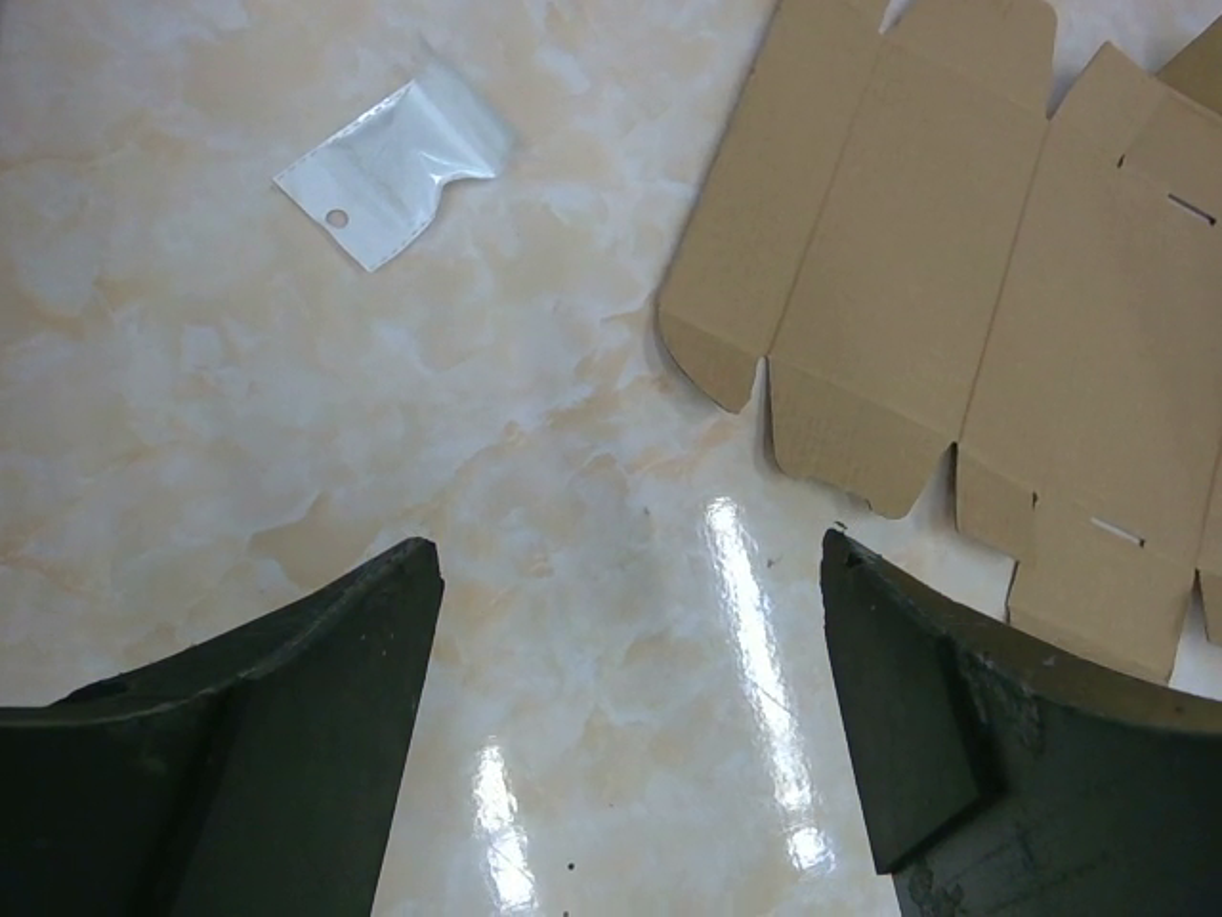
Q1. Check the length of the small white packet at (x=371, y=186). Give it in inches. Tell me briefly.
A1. The maximum extent of the small white packet at (x=371, y=186) is roughly 3.1 in.

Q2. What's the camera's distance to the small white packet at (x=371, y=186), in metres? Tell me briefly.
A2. The small white packet at (x=371, y=186) is at a depth of 0.276 m.

